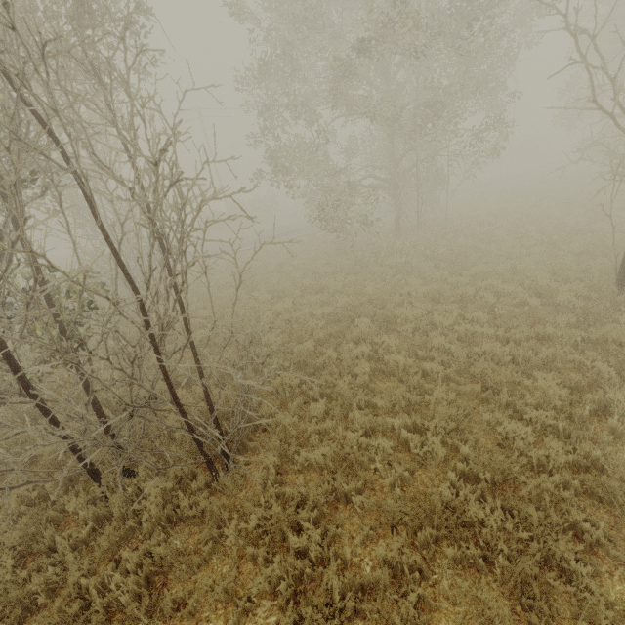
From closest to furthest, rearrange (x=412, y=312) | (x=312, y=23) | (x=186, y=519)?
(x=186, y=519), (x=412, y=312), (x=312, y=23)

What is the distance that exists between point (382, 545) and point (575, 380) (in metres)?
4.66

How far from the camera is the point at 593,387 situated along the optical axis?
19.3 feet

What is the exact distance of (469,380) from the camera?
21.8 ft

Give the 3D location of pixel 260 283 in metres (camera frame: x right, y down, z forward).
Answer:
(-2.23, -1.23, 13.36)

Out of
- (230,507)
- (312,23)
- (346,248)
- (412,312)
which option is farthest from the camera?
(346,248)

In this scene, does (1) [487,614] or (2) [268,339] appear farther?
(2) [268,339]

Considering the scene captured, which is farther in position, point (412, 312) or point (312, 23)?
point (312, 23)

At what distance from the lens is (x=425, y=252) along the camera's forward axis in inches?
530

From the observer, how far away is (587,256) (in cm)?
1020

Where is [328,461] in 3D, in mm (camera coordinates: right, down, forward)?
(269, 2485, 5215)

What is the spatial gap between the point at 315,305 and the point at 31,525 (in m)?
8.51

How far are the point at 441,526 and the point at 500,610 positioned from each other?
1.20 meters

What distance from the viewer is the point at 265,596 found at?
3867mm

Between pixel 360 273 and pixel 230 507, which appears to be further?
pixel 360 273

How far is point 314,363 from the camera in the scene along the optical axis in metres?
7.73

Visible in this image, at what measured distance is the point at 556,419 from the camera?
16.4 ft

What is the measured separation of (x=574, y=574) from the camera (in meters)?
3.32

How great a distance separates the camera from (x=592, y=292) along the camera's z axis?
8.63 m

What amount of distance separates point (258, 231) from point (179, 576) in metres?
26.8

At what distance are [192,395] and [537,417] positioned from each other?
6.97 meters
